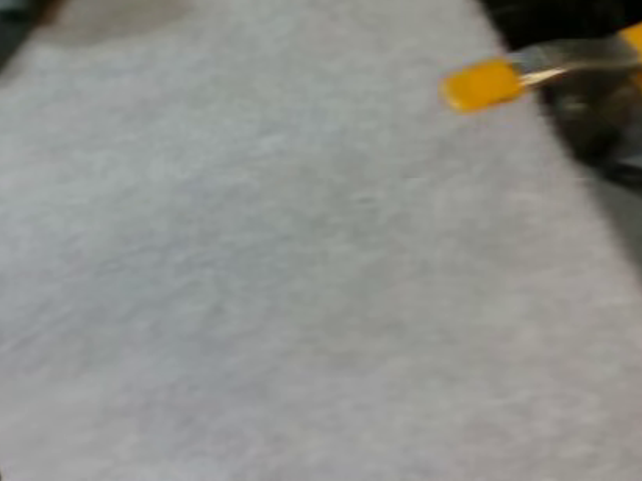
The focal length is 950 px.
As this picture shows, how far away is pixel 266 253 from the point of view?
44.9 cm

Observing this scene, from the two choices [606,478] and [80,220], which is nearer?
[606,478]

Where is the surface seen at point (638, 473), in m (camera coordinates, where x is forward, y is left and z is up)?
(0.336, -0.111, -0.082)

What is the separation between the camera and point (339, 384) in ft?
1.283

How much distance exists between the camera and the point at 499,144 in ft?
1.509

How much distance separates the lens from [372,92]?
50.7 cm

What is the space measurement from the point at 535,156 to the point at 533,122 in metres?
0.023

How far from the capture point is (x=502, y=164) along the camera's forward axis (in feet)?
1.479

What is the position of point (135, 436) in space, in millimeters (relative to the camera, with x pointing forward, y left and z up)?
(398, 78, -83)

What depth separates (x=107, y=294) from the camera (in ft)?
1.489

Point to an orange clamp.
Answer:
(600, 53)

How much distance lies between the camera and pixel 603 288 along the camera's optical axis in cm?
39.2

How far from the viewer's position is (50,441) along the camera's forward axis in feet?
1.328

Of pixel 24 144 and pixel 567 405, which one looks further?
pixel 24 144

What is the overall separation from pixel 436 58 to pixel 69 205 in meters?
0.210

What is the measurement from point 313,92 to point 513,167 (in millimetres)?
126

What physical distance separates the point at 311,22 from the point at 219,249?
172 millimetres
